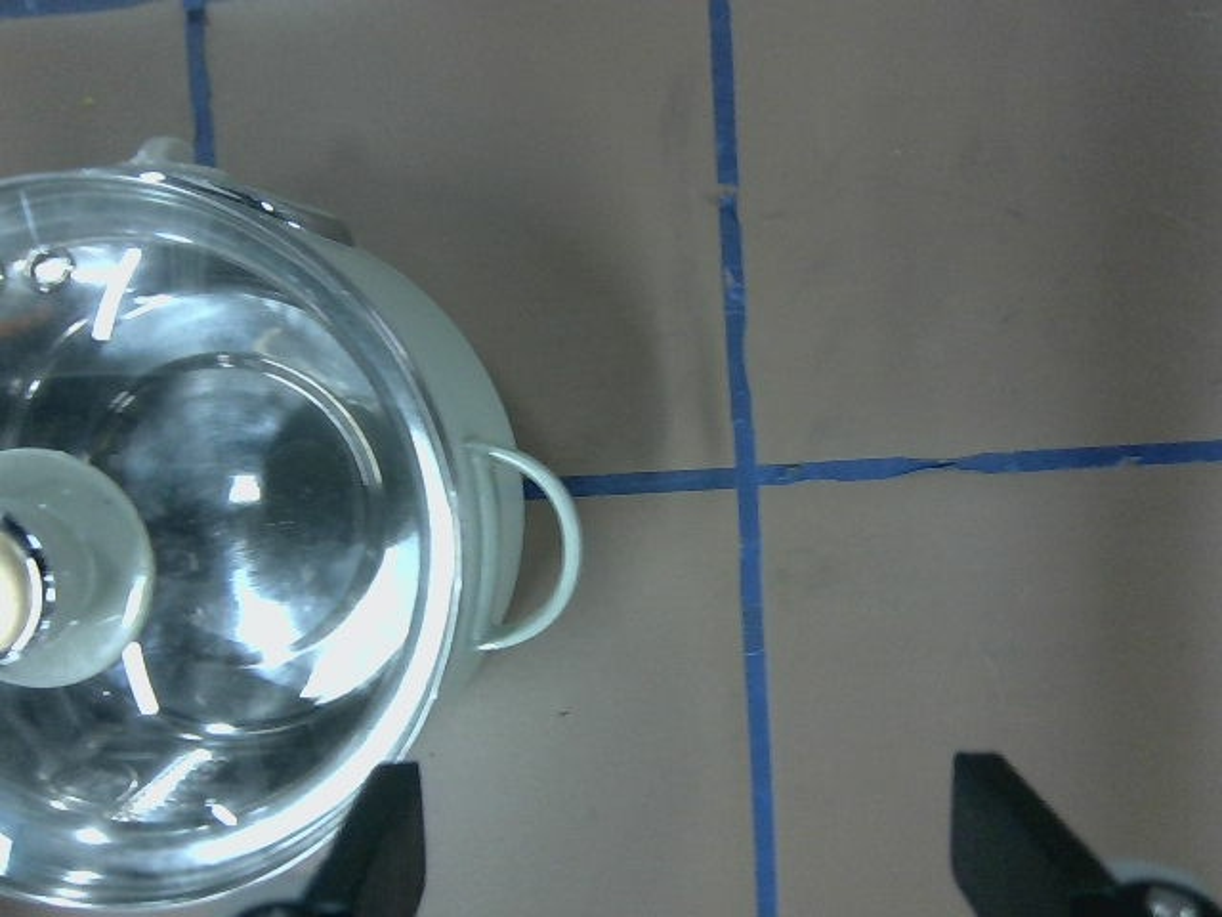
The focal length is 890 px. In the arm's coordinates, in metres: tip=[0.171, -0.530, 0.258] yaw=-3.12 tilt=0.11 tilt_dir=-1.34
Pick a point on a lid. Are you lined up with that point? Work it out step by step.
Lid: at (188, 354)
Going straight down, the gripper lands at: (656, 580)
Gap right in the image ~ -0.191 m
Gap up in the image ~ 0.106 m
Image right, in the arm's axes = (cos(yaw), sin(yaw)) = (cos(-3.12), sin(-3.12)) = (-1.000, -0.022)
Image up, in the arm's axes = (-sin(yaw), cos(yaw)) = (0.022, -1.000)
Move = gap right * image right + gap up * image up = -0.191 * (-1.000, -0.022) + 0.106 * (0.022, -1.000) = (0.193, -0.102) m
Goal = tip + move = (0.171, -0.530) + (0.193, -0.102) = (0.364, -0.632) m
Length of the move = sqrt(0.193**2 + (-0.102)**2) = 0.218 m
Lined up (within 0.02 m)? 0.218 >= 0.02, so no
